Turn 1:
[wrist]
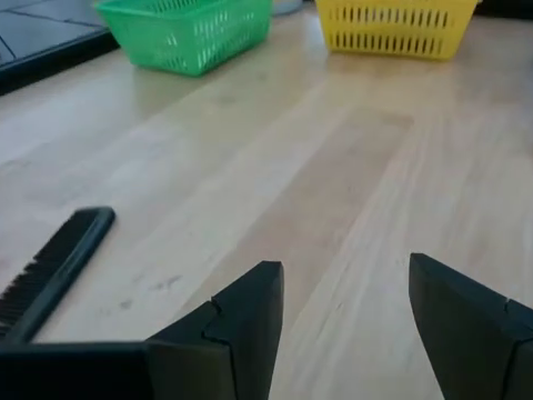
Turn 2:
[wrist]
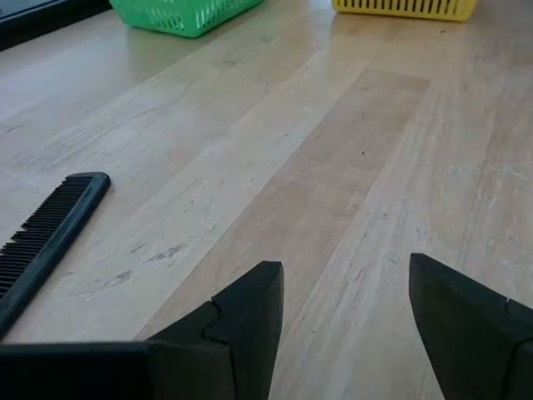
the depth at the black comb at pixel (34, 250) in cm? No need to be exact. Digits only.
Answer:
15
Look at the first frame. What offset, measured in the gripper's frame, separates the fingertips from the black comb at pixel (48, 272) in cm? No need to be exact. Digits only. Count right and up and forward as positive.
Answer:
[-13, -3, 5]
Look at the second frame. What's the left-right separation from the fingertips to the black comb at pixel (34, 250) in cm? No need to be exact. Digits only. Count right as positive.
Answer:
-13
